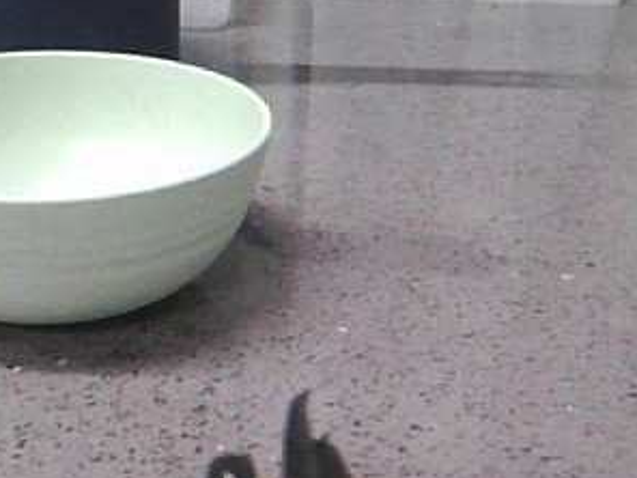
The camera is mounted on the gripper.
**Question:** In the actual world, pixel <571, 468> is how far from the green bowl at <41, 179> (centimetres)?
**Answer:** 21.0

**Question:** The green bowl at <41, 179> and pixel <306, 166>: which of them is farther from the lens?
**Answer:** pixel <306, 166>

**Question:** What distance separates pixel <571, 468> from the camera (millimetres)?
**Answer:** 266

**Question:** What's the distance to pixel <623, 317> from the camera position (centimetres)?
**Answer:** 34.0

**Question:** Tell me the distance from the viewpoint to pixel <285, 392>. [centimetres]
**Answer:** 28.8

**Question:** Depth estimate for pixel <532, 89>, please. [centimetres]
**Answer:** 56.2

